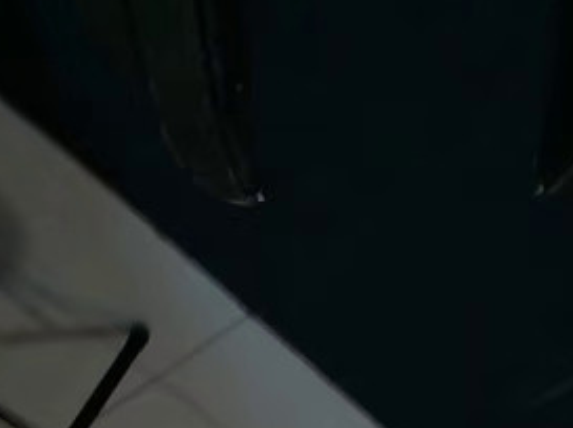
Would the point at (338, 338) be more than 110cm from the camera in this shot?
Answer:
Nope
how far away is the point at (229, 263) from the camera in this shot
Answer:
84.4cm
How far from the camera would you say the point at (473, 420) is?
Answer:
93.0cm
What distance separates the point at (9, 99) from the camera?
Answer:
77.8cm
